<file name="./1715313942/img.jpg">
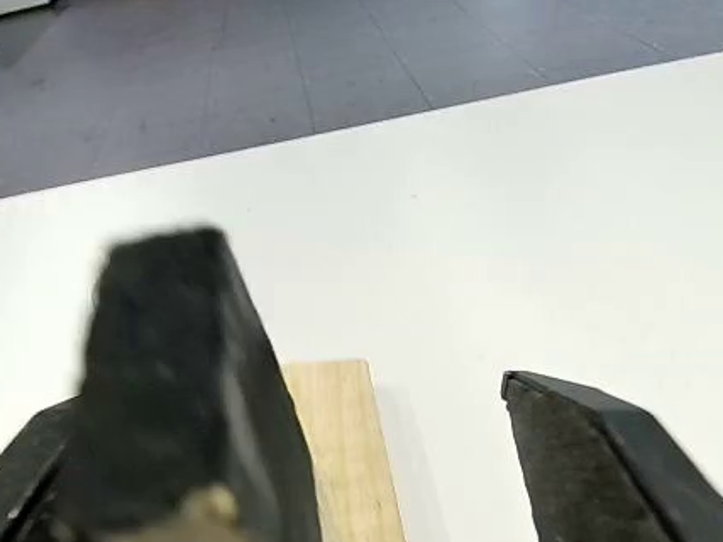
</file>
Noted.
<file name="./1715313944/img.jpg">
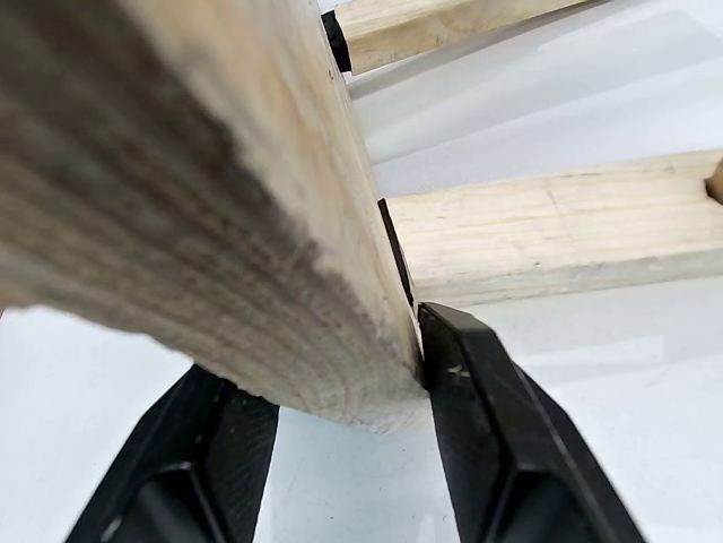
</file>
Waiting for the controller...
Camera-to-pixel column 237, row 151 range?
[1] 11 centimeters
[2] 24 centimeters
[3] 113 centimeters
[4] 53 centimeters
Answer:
[1]
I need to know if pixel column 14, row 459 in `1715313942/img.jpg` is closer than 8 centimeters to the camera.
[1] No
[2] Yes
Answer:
[2]
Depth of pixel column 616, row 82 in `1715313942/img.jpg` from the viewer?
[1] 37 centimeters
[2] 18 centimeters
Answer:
[1]
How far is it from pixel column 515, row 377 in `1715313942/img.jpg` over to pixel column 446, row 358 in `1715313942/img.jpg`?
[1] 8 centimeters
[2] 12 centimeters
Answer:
[2]
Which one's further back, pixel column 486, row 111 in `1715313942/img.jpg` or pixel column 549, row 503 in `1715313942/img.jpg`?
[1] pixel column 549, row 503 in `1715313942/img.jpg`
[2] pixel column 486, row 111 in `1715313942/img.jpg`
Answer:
[2]
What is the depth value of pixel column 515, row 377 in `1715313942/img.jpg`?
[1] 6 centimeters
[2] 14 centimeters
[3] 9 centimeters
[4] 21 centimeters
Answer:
[3]
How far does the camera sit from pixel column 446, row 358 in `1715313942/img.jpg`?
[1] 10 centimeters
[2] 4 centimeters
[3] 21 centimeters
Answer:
[3]
